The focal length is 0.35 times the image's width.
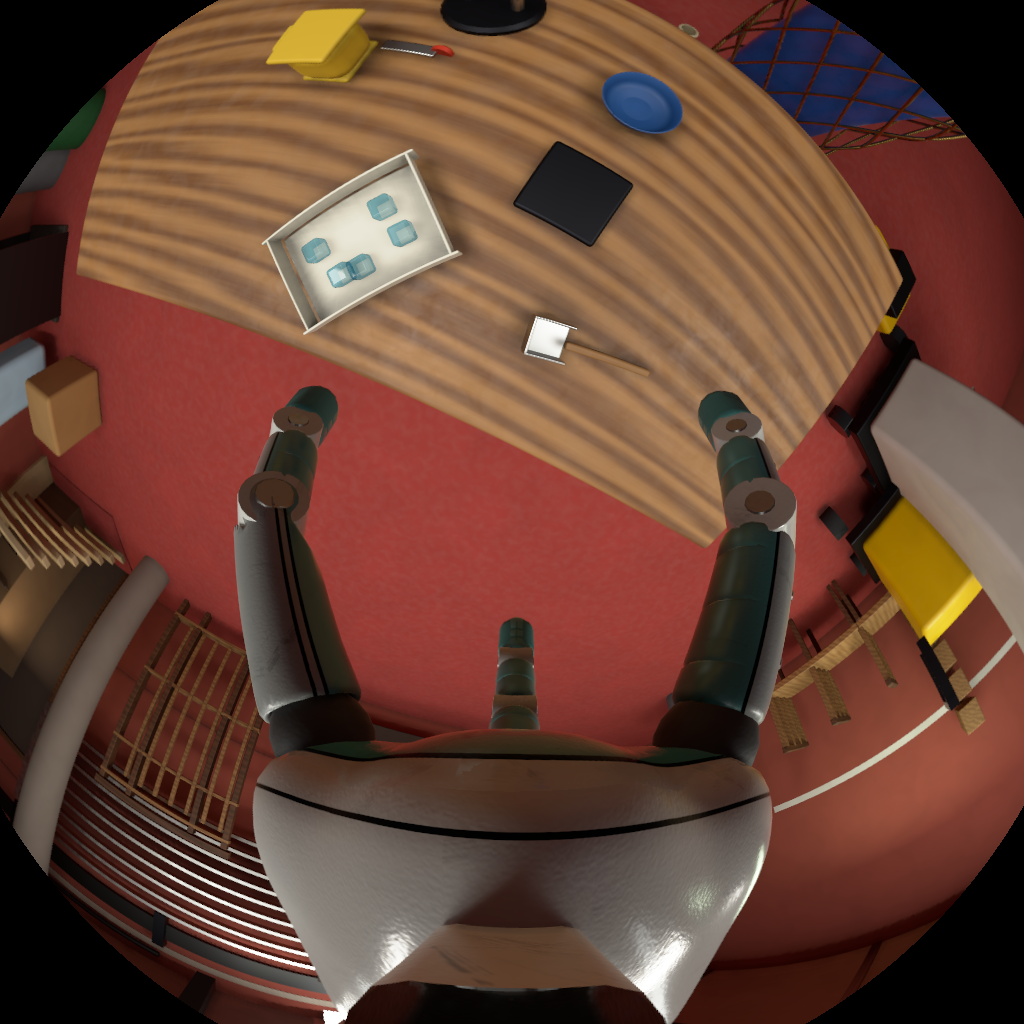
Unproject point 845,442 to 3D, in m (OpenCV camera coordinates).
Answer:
(1.826, -0.380, 1.314)

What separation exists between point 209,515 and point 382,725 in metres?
2.52

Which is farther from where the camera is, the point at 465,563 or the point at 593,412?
the point at 465,563

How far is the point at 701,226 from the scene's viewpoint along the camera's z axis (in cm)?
33.6

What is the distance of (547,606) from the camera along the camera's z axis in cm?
200.5

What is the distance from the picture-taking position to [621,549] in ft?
5.71

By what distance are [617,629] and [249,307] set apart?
2357 mm

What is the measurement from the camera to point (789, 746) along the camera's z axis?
1.72m

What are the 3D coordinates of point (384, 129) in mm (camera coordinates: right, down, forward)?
(-172, -516, 255)

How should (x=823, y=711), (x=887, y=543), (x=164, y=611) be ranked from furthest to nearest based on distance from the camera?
(x=164, y=611)
(x=823, y=711)
(x=887, y=543)

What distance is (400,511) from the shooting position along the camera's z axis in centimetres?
160.4

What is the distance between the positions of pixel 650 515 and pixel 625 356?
30.5 centimetres

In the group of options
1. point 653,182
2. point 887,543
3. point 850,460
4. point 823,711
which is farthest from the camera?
point 823,711

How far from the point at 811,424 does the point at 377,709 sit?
12.569ft

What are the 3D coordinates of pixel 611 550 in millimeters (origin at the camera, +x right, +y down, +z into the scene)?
(503, 194, 1744)

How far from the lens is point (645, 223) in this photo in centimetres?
34.6

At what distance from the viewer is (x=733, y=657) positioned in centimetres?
4.7

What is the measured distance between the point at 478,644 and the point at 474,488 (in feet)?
4.02

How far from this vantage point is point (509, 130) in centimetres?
27.0

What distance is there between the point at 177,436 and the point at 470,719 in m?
3.40

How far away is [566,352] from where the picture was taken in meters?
0.47

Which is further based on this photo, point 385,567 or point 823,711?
point 823,711

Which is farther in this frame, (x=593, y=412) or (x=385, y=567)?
(x=385, y=567)
